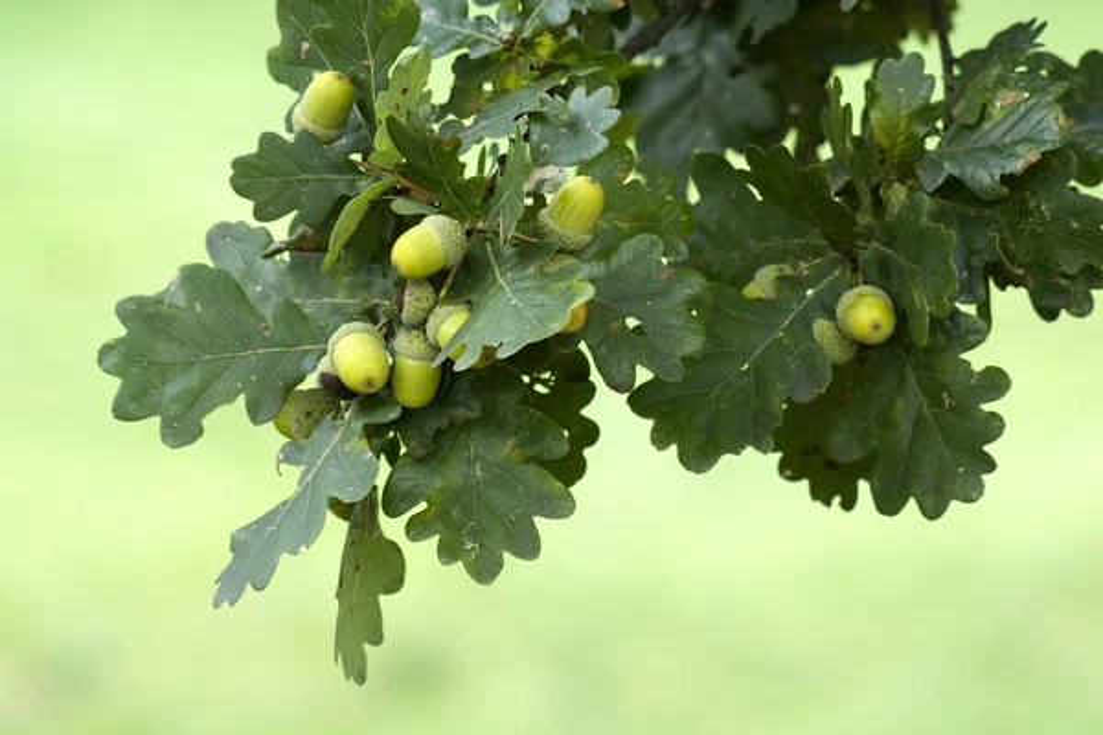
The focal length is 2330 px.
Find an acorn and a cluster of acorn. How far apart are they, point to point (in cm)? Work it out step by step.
Acorn: pixel (414, 370), depth ≈ 77.6 cm
Cluster of acorn: pixel (420, 296), depth ≈ 78.1 cm
Offset across the image ≈ 2.5 cm
Depth offset = 78.1 − 77.6 = 0.5 cm
Distance = √(offset across the image² + depth offset²) = √(2.5² + 0.5²) = 2.5 cm
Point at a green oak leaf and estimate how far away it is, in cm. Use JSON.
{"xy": [206, 353], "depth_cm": 82.3}
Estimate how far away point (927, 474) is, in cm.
87.0
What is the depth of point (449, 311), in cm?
76.9
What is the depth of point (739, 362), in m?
0.86
